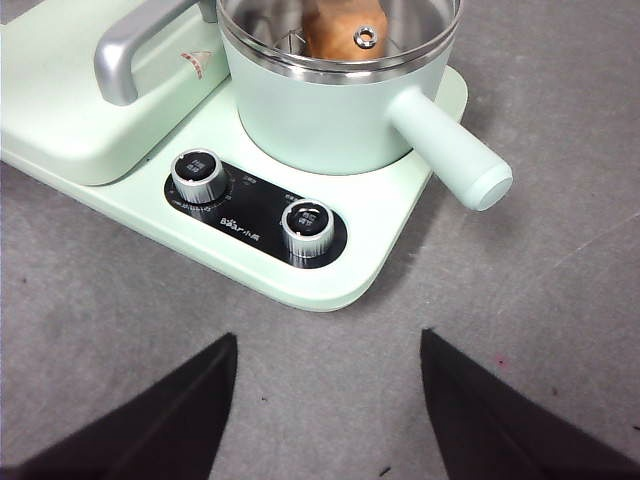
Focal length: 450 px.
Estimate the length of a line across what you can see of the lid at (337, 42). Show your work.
Physical size ≈ 13.0 cm
Endpoints: (232, 42), (450, 42)
Size in the image = 450 - 232 = 218 px
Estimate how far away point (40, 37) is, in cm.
34.8
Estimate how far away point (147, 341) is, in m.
0.311
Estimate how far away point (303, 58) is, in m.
0.251
